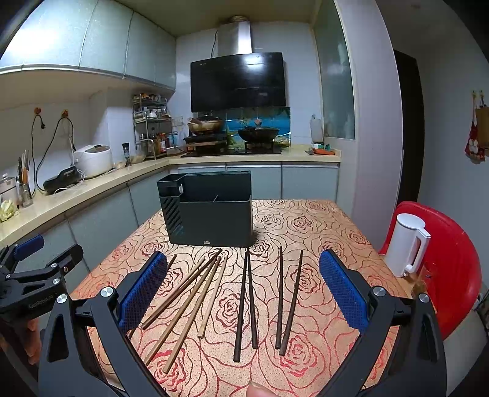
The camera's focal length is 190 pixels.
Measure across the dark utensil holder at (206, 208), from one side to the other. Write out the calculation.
Actual size ≈ 17.0 cm
Opposite edges: (203, 172), (207, 245)
Size in the image = √((207 − 203)² + (245 − 172)²) = 73 px
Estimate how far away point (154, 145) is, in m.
1.410
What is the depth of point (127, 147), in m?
1.187
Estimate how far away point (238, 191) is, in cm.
42.2
